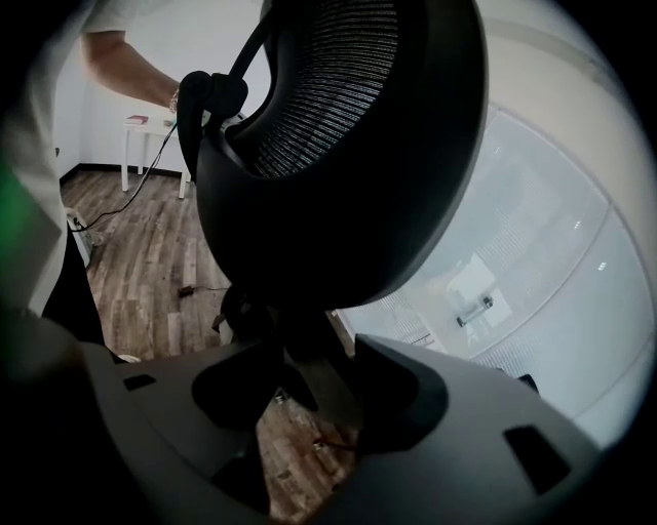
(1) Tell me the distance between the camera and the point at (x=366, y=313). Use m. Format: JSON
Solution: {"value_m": 1.304}
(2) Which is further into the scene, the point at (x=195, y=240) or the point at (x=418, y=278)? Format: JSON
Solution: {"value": "point at (x=195, y=240)"}
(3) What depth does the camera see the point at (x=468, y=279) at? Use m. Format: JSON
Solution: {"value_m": 0.793}
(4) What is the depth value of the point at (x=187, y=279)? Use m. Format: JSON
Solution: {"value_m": 0.938}
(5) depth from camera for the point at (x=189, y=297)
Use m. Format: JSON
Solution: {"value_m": 0.866}
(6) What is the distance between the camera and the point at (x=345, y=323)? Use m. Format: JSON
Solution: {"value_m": 1.461}
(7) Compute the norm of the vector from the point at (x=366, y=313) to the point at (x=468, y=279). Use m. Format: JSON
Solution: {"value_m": 0.834}
